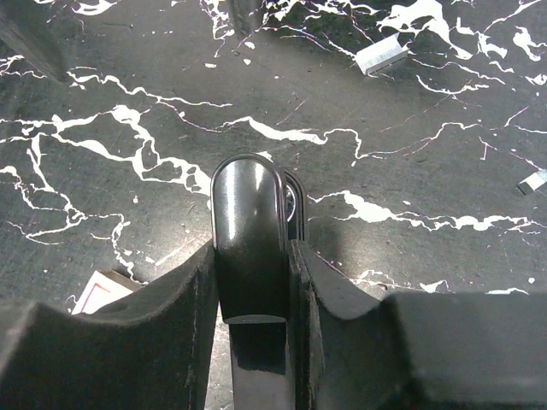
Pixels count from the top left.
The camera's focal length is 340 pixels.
### To grasp the grey ribbed staple strip at <380, 55>, what opening width is needed? Tell me briefly.
The real width of the grey ribbed staple strip at <380, 55> is roughly 15 mm.

### What's the z-distance of the grey ribbed staple strip at <380, 55> from the camera? Tell me briefly.
The z-distance from the camera to the grey ribbed staple strip at <380, 55> is 199 mm.

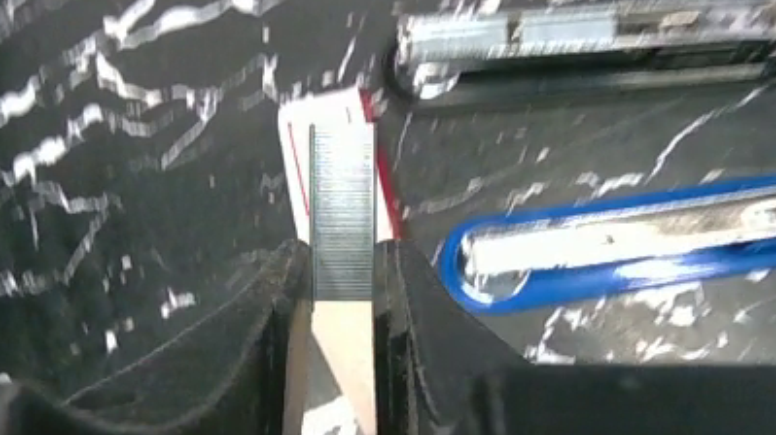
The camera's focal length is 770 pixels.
### What's the z-distance of the grey ribbed staple strip at <341, 171> from the camera? Tell me briefly.
The z-distance from the camera to the grey ribbed staple strip at <341, 171> is 150 mm.

